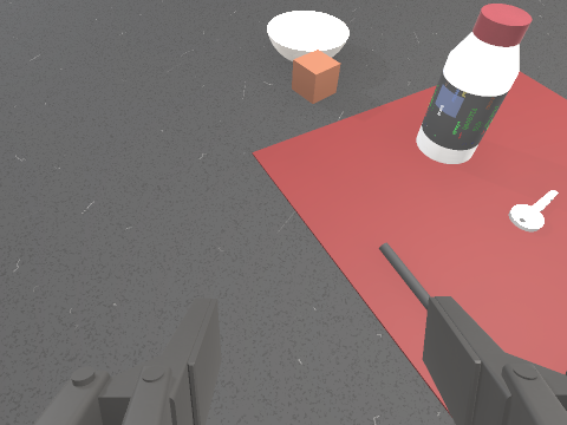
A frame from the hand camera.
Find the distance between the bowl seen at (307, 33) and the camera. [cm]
Around 41.5cm.
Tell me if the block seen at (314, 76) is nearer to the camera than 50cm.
Yes
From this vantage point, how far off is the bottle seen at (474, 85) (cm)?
That's 25.5cm.
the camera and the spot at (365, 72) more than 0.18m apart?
Yes
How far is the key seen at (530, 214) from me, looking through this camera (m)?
Roughly 0.274m from the viewpoint.
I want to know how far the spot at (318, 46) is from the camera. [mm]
About 408mm.
